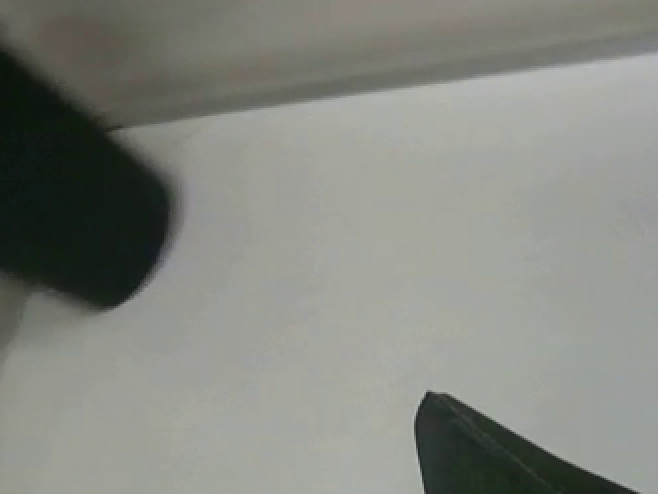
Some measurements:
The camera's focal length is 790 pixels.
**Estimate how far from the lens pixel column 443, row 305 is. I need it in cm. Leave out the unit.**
61.2

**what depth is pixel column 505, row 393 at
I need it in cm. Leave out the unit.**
55.4

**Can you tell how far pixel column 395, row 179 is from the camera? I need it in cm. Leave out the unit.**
69.3

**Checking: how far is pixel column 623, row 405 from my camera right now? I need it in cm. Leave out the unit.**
50.9

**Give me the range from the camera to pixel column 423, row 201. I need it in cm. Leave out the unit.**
66.5

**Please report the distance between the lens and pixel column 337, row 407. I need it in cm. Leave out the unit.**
62.5

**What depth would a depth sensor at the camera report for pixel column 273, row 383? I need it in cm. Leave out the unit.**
67.1

